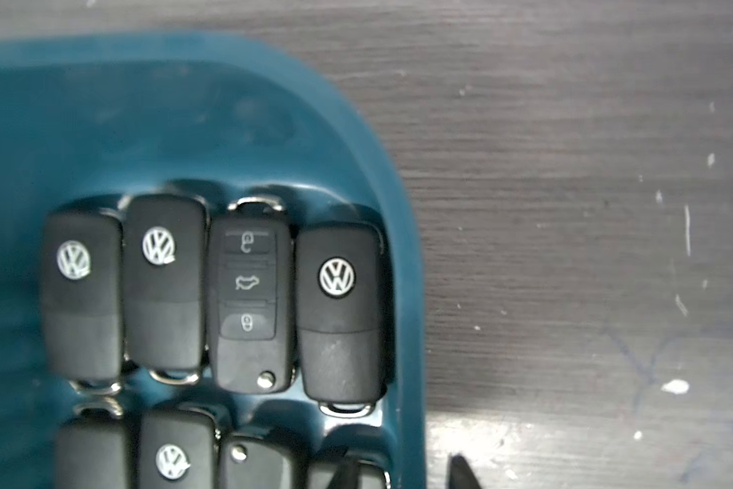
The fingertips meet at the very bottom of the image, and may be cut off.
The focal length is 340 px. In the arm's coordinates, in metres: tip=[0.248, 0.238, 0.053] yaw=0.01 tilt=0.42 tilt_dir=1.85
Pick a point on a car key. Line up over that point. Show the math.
Car key: pixel (164, 229)
Going straight down, the gripper lands at: (417, 470)
Gap right in the image ≈ -0.089 m
Gap up in the image ≈ 0.065 m
Image right, in the arm's axes = (cos(yaw), sin(yaw)) = (cos(0.01), sin(0.01)) = (1.000, 0.010)
Image up, in the arm's axes = (-sin(yaw), cos(yaw)) = (-0.010, 1.000)
Move = gap right · image right + gap up · image up = -0.089 · (1.000, 0.010) + 0.065 · (-0.010, 1.000) = (-0.090, 0.064) m
New position = tip + move = (0.248, 0.238) + (-0.090, 0.064) = (0.158, 0.302) m
Distance to move = √((-0.090)² + 0.064²) = 0.110 m
Lined up before moving (within 0.02 m)? 0.110 ≥ 0.02, so no
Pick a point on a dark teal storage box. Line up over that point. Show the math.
Dark teal storage box: pixel (117, 114)
Going straight down, the gripper lands at: (417, 470)
Gap right in the image ≈ -0.082 m
Gap up in the image ≈ 0.092 m
Image right, in the arm's axes = (cos(yaw), sin(yaw)) = (cos(0.01), sin(0.01)) = (1.000, 0.010)
Image up, in the arm's axes = (-sin(yaw), cos(yaw)) = (-0.010, 1.000)
Move = gap right · image right + gap up · image up = -0.082 · (1.000, 0.010) + 0.092 · (-0.010, 1.000) = (-0.083, 0.091) m
New position = tip + move = (0.248, 0.238) + (-0.083, 0.091) = (0.165, 0.329) m
Distance to move = √((-0.083)² + 0.091²) = 0.123 m
Lined up before moving (within 0.02 m)? 0.123 ≥ 0.02, so no
